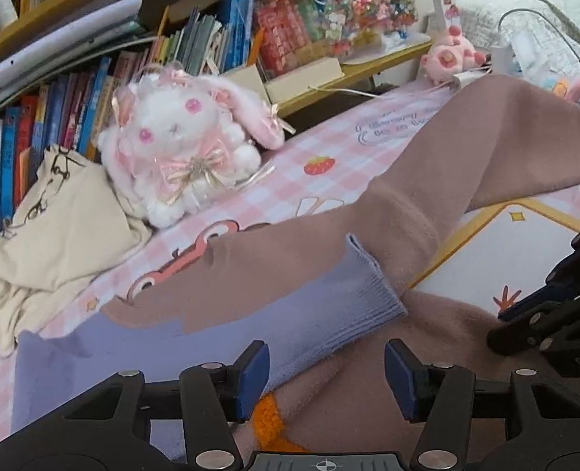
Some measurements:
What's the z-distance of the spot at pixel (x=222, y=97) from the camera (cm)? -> about 42.0 cm
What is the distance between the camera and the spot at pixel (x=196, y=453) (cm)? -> about 6.1 cm
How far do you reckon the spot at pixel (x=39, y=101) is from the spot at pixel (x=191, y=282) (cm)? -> about 37.0 cm
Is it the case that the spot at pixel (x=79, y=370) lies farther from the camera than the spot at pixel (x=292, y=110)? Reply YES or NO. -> NO
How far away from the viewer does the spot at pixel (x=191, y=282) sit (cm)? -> about 33.7 cm
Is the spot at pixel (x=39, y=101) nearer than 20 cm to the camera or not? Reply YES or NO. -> NO
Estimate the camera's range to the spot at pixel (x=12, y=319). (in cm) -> about 38.5 cm
